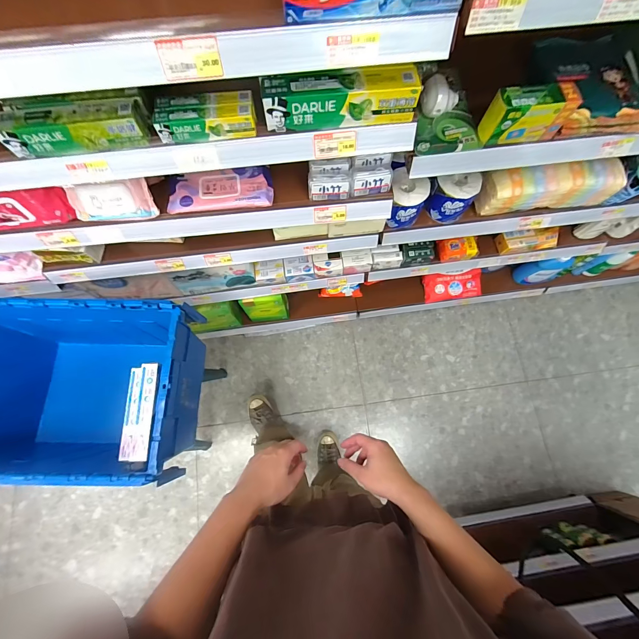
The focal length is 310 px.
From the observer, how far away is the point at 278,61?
387 millimetres

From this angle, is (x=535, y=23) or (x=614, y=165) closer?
(x=535, y=23)

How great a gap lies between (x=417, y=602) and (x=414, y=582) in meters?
0.035

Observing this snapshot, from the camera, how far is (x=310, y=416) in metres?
1.564

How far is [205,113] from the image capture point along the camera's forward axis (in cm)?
47.9

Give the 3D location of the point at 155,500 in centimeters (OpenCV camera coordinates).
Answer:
(-77.2, 84.8, 147.6)

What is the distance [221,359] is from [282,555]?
137.4 centimetres

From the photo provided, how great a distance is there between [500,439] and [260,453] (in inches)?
58.66

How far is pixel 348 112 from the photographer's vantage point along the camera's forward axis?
49.1 cm

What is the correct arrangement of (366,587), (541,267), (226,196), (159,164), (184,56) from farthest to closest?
(541,267) > (226,196) > (159,164) > (184,56) > (366,587)

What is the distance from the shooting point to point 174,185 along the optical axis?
67.2 centimetres

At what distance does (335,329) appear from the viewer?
168.9cm

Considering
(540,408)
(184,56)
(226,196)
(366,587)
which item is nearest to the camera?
(366,587)

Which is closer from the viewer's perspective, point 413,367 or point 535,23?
point 535,23

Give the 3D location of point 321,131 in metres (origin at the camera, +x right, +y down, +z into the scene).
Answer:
(0.003, -0.305, 0.510)

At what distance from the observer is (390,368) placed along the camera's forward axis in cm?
163.6

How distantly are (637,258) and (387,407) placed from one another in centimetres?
136.7

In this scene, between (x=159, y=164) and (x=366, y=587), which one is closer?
(x=366, y=587)

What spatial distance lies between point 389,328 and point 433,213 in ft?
2.901

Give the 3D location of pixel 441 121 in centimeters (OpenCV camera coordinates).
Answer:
(23.9, -38.7, 61.3)

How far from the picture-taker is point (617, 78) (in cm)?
60.4

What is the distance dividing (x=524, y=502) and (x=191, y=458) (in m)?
1.602

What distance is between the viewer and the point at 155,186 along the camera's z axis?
705 mm
